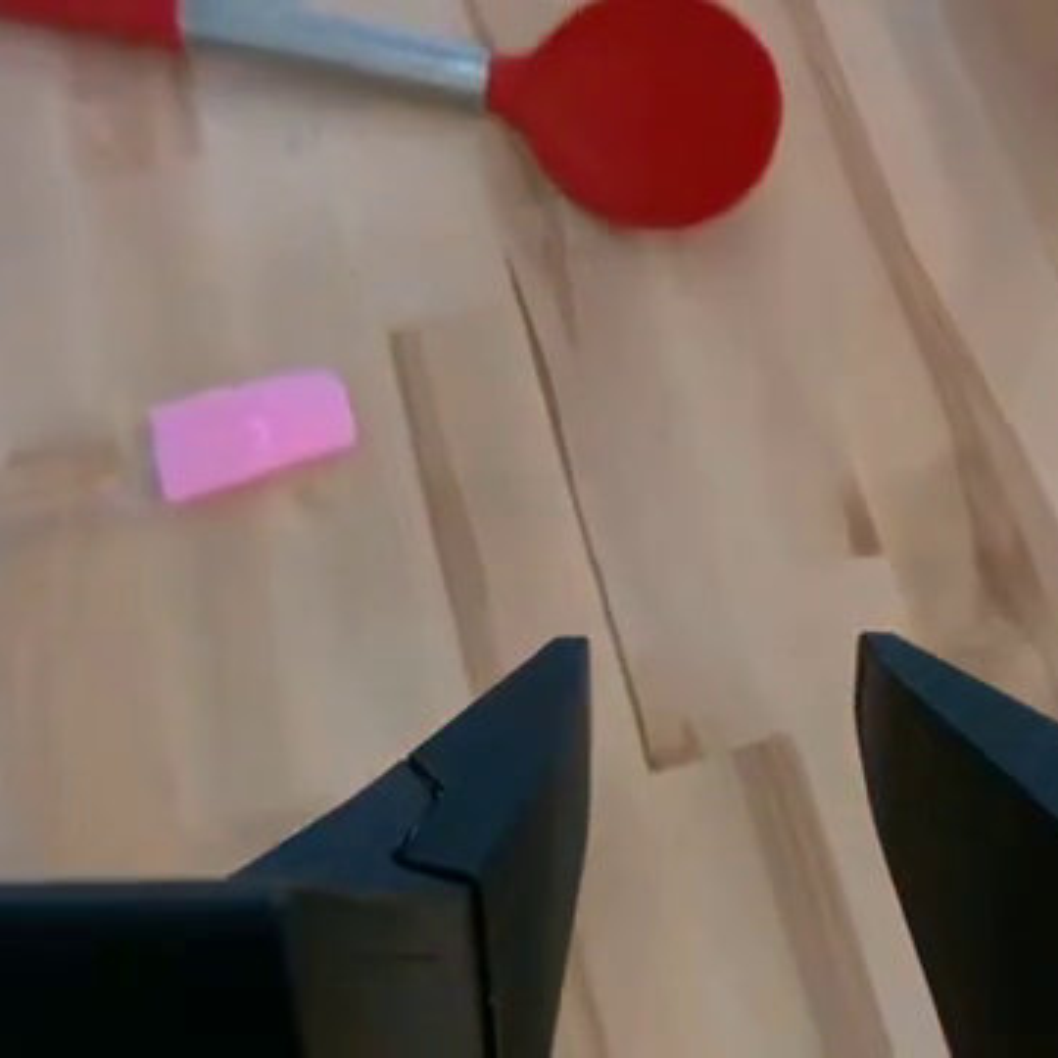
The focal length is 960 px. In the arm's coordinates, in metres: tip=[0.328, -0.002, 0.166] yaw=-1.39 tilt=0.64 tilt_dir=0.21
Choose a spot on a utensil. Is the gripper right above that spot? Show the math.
Utensil: pixel (639, 98)
Spot straight below the gripper: (701, 753)
Gap right in the picture ≈ -0.017 m
Gap up in the picture ≈ 0.195 m
Picture right, in the arm's axes = (cos(yaw), sin(yaw)) = (cos(-1.39), sin(-1.39)) = (0.180, -0.984)
Picture up, in the arm's axes = (-sin(yaw), cos(yaw)) = (0.984, 0.180)
Move = gap right × picture right + gap up × picture up = -0.017 × (0.180, -0.984) + 0.195 × (0.984, 0.180) = (0.189, 0.052) m
Target = tip + move = (0.328, -0.002) + (0.189, 0.052) = (0.517, 0.050) m
Distance to move = √(0.189² + 0.052²) = 0.196 m
Lined up (within 0.02 m)? 0.196 ≥ 0.02, so no
